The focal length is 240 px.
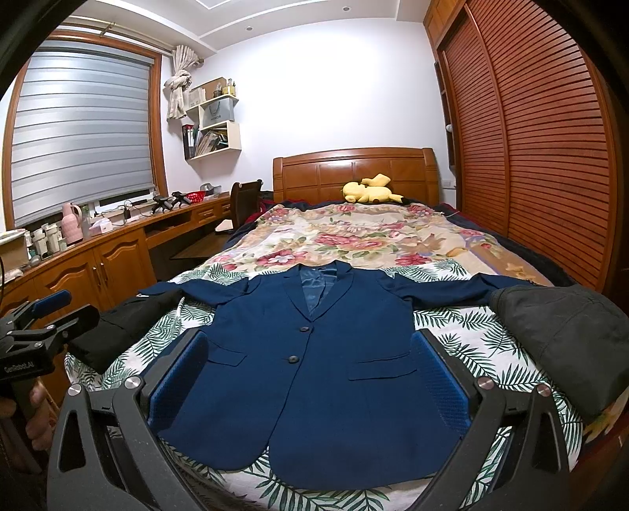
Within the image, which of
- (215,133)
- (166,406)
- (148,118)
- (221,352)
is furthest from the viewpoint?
(215,133)

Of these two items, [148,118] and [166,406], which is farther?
[148,118]

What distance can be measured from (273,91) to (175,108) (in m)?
0.882

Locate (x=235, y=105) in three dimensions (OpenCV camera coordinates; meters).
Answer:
(-0.684, -1.511, 1.854)

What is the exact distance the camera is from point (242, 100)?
5.996 ft

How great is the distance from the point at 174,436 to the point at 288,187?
1.977 m

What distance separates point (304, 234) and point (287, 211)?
1.815ft

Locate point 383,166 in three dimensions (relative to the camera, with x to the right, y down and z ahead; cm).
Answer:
(61.2, -81.3, 179.9)

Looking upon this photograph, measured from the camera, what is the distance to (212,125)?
176.4cm

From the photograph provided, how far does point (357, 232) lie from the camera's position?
4.156 feet

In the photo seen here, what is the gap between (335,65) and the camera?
5.253 ft

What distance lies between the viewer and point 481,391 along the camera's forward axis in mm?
60

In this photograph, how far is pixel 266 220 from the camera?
65.23 inches

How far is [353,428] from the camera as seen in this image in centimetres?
25.1

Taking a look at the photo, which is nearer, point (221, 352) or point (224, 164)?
point (221, 352)

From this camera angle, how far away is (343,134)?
1844mm

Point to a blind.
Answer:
[83,134]

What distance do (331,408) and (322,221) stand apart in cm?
135.7
